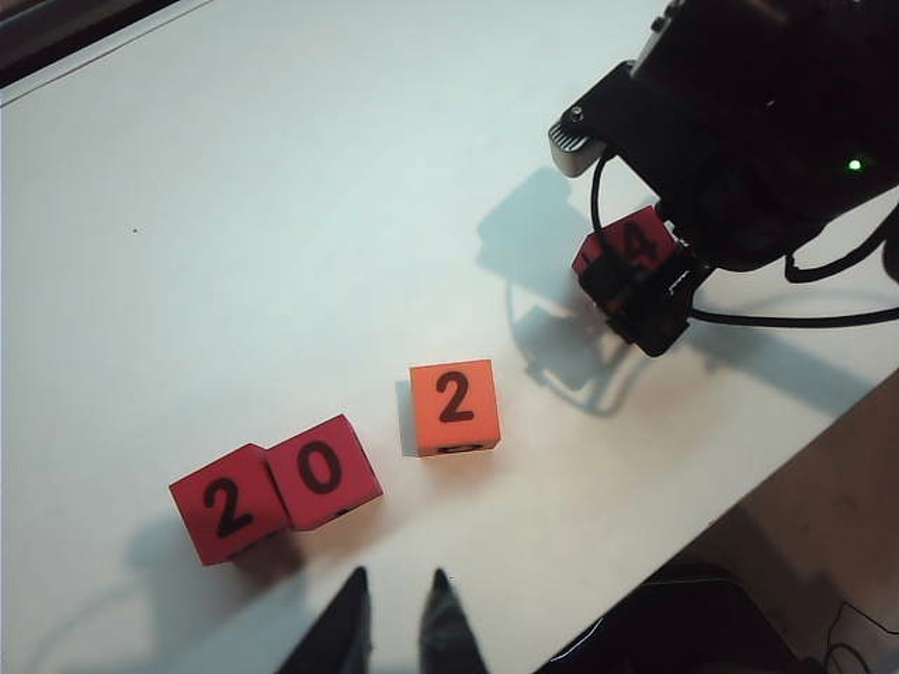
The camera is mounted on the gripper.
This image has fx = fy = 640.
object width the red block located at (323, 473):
52 mm
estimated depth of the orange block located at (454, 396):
392 mm
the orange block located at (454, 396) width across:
49 mm
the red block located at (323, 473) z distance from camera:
374 mm
